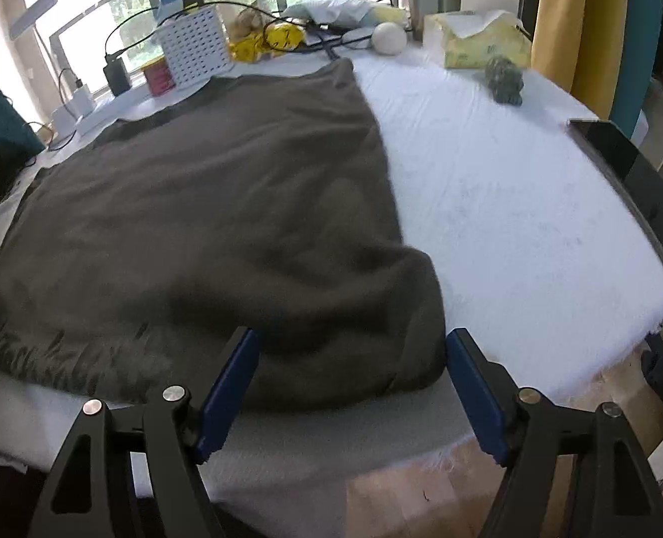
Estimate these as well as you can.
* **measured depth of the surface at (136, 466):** 11.2 cm
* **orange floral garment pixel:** Can't see any orange floral garment
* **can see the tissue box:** YES
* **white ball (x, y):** (389, 38)
